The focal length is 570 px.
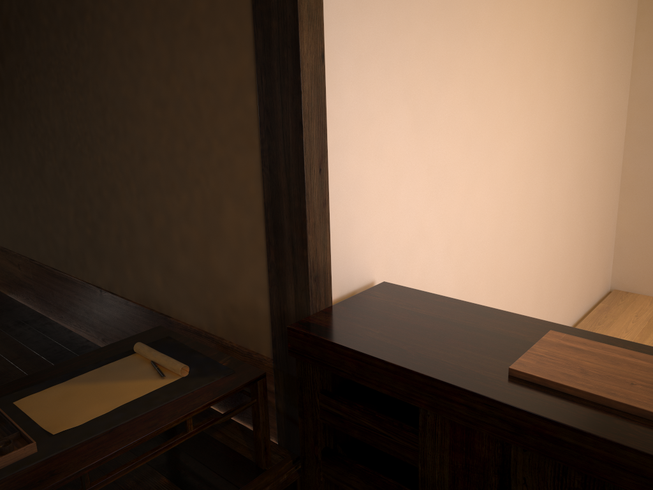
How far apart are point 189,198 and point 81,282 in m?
1.09

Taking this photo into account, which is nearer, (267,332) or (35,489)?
(35,489)

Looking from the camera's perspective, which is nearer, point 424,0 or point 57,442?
point 57,442

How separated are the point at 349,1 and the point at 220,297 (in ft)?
3.61

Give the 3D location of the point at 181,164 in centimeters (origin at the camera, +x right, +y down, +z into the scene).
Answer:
(-53, -23, 205)

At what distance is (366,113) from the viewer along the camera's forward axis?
186cm

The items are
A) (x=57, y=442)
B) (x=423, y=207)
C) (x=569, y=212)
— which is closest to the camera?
(x=57, y=442)

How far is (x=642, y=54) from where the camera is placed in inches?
161

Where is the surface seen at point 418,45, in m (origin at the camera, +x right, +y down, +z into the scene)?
(0.33, -0.66, 2.03)

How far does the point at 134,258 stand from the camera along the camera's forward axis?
2422 millimetres

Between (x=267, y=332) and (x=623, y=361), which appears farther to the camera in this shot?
(x=267, y=332)

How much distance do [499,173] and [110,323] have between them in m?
1.98

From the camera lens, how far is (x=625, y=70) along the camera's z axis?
405 centimetres

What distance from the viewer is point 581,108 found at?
11.3 feet

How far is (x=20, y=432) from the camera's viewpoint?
4.84 feet

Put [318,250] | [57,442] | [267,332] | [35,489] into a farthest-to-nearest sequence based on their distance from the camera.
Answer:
[267,332] → [318,250] → [57,442] → [35,489]

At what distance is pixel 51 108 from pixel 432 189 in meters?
1.81

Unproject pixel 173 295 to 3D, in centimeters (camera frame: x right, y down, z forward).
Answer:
(-62, 27, 227)

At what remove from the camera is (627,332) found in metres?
3.76

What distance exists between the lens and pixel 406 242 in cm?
216

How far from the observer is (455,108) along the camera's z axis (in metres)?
2.30

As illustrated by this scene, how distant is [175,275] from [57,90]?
1.08 metres

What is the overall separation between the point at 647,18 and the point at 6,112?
4.21m
